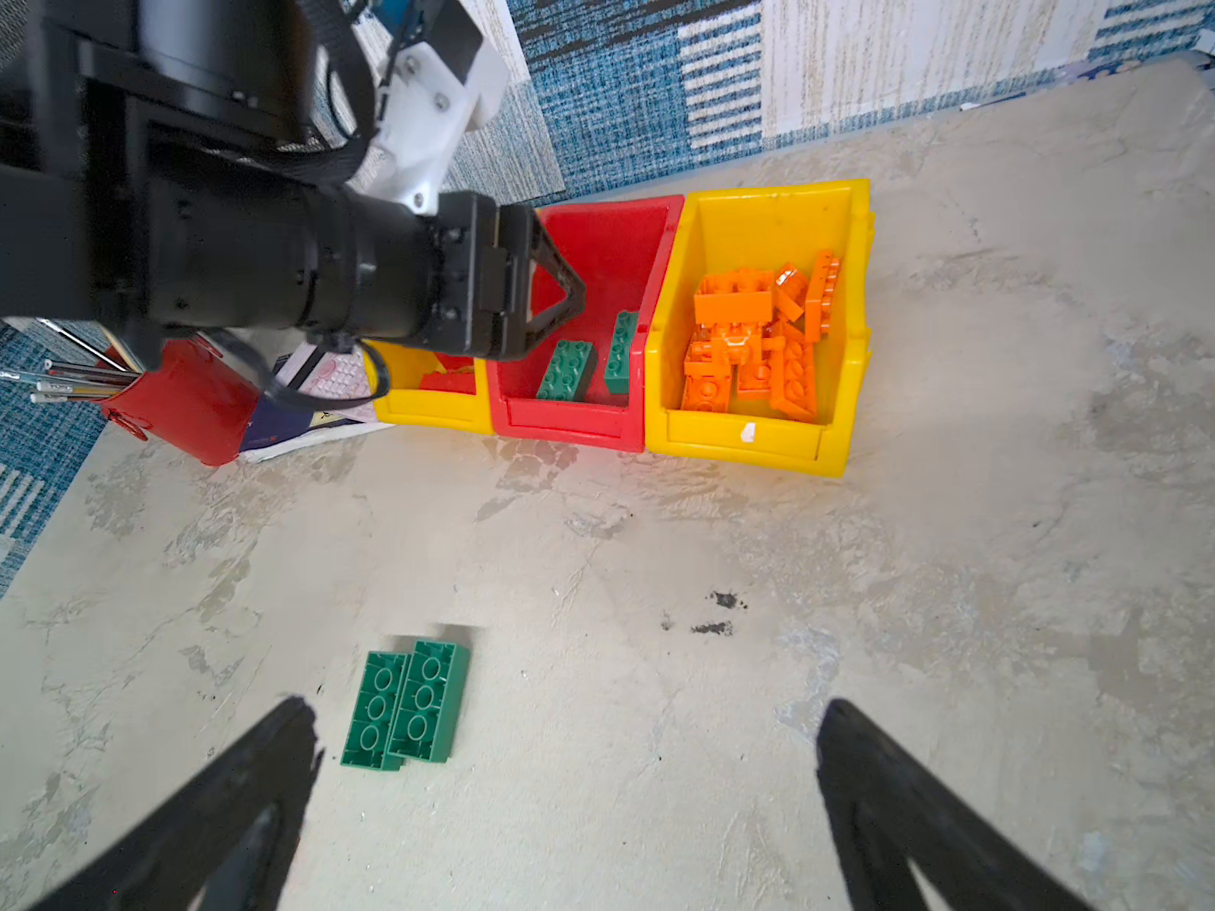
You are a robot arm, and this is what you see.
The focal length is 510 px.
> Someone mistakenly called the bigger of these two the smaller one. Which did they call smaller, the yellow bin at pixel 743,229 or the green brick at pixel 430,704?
The yellow bin.
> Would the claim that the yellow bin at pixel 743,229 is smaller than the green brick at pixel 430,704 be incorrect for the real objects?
Yes.
